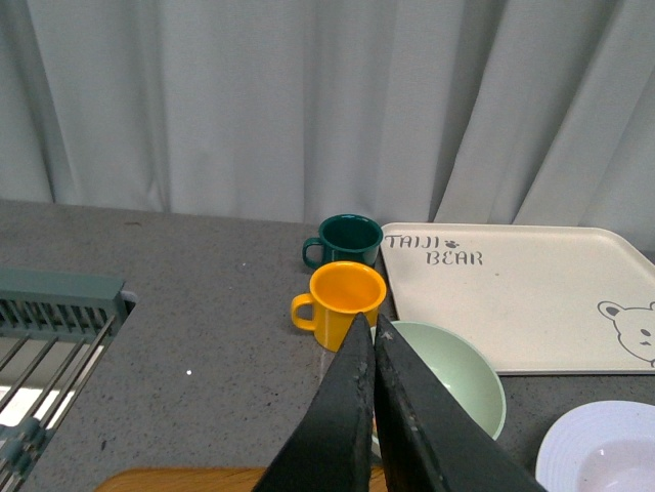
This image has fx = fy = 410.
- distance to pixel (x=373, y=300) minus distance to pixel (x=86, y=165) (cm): -17
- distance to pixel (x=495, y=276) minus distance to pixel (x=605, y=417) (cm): 20
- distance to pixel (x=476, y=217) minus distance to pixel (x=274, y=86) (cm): 11
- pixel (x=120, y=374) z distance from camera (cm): 39
